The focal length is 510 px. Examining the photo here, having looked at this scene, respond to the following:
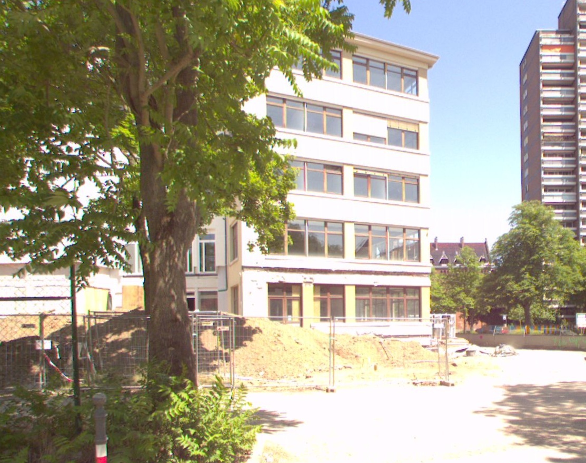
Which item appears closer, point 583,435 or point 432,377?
point 583,435

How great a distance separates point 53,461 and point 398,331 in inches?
1219

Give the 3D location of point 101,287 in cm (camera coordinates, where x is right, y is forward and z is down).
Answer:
(-1284, 3977, 421)

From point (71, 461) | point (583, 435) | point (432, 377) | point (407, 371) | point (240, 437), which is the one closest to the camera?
point (71, 461)

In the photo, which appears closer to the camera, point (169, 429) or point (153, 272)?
point (169, 429)

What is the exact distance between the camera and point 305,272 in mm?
33885

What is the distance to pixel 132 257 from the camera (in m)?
5.66

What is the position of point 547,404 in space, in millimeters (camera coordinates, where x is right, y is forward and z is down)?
(5316, 9470, 3484)

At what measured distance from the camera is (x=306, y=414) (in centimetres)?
969

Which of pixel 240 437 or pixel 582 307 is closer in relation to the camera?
pixel 240 437

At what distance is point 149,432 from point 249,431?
3.86 feet

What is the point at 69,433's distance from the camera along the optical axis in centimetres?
611

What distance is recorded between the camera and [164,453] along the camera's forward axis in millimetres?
5562

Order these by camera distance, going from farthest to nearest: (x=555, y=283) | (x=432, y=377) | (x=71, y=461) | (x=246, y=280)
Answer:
1. (x=555, y=283)
2. (x=246, y=280)
3. (x=432, y=377)
4. (x=71, y=461)

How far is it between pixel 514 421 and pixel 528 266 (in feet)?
124

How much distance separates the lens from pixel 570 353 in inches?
1127

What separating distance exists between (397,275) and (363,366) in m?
16.1

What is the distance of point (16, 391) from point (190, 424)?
181cm

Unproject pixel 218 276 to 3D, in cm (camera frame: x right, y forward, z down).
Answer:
(-496, 3886, 333)

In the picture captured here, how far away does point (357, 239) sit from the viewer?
135ft

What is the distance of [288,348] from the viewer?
63.8ft

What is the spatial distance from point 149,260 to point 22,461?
254 cm

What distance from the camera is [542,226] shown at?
4408cm
